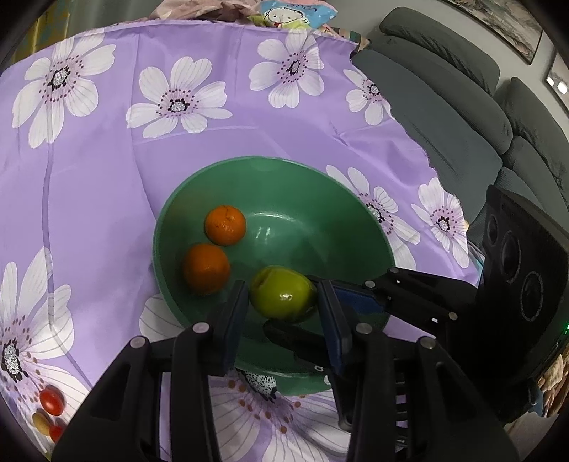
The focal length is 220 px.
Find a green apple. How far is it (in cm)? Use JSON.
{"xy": [281, 295], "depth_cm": 10.8}
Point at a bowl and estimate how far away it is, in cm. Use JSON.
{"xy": [285, 167], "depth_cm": 23.1}
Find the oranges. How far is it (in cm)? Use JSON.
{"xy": [206, 268], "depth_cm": 17.0}
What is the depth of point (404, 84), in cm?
52.6
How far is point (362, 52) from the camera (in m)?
0.571
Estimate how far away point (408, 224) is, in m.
0.411
